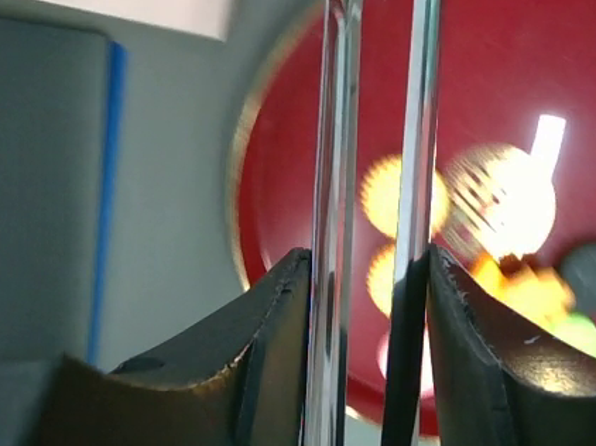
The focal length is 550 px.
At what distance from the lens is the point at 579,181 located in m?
0.310

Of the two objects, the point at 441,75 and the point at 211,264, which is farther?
the point at 211,264

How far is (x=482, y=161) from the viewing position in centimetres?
31.1

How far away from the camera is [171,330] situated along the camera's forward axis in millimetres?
359

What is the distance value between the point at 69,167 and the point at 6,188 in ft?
0.123

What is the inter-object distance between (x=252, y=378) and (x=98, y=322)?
1.001 ft

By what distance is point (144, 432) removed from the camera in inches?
2.06

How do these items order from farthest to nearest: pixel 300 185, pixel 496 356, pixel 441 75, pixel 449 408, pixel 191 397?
1. pixel 300 185
2. pixel 441 75
3. pixel 449 408
4. pixel 496 356
5. pixel 191 397

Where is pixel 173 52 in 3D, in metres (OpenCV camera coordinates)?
(-0.069, -0.094, 0.309)

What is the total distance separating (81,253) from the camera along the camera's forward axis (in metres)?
0.338

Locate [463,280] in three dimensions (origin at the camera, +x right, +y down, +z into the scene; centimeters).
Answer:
(3.5, 1.2, 11.4)

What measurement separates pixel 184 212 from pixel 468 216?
16.8cm

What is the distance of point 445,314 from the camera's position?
0.348ft

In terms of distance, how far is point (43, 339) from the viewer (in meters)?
0.353

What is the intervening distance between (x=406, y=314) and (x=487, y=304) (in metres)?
0.032

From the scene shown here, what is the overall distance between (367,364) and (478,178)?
0.136 m

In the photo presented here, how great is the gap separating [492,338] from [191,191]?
26.7 cm

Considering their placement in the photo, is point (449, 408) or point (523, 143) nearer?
point (449, 408)

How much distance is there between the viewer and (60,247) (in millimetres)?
337

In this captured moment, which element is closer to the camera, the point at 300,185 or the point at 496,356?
the point at 496,356

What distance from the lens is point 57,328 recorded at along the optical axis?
351 mm

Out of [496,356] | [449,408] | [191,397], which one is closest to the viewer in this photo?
[191,397]

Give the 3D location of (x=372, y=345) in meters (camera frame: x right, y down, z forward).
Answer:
(0.047, 0.076, 0.347)
